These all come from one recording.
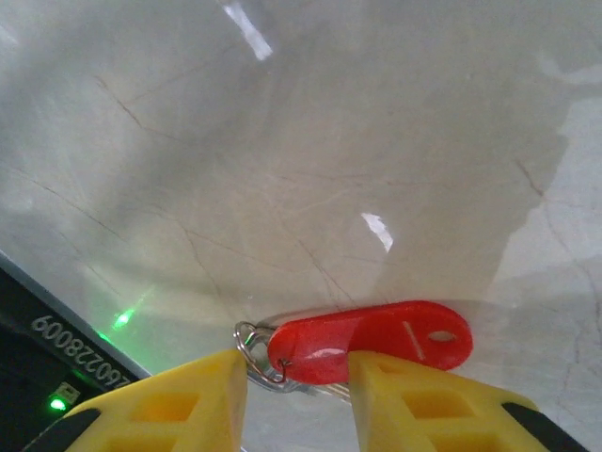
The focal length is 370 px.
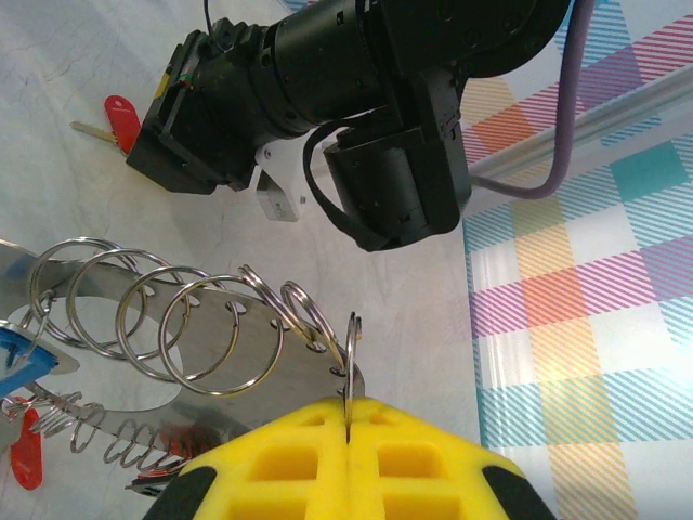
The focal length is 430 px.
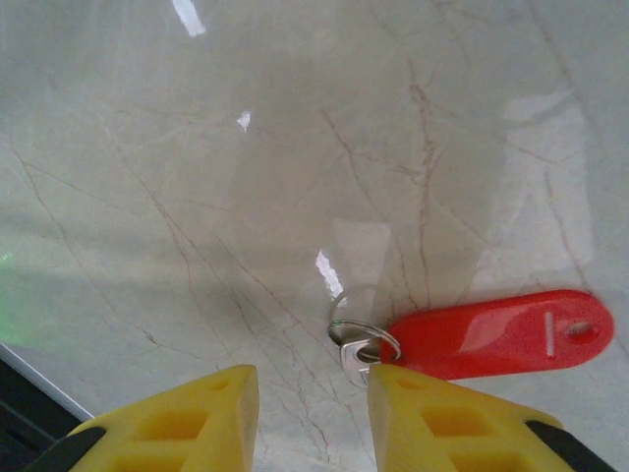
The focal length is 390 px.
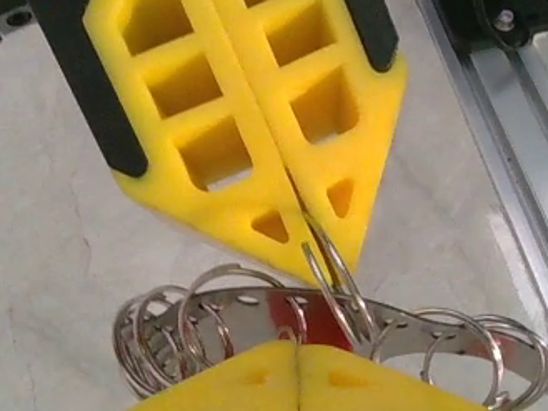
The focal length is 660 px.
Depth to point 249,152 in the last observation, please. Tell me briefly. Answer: Point 249,152 in the last observation sits about 0.101 m away.
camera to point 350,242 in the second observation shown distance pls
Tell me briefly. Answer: I'd estimate 0.501 m.
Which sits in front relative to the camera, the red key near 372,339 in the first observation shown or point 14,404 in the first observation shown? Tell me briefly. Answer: The red key near 372,339 in the first observation shown sits closer.
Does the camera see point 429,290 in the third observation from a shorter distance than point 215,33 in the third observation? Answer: No.
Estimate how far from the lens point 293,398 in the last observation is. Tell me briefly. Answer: Its depth is about 0.076 m.
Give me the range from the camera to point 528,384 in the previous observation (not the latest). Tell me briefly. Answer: Estimated at 0.096 m.
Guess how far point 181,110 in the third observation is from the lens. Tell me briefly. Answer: Depth: 0.068 m.
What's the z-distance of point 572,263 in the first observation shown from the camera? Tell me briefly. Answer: I'd estimate 0.063 m.
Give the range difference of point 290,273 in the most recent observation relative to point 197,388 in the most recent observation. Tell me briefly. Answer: by 0.026 m
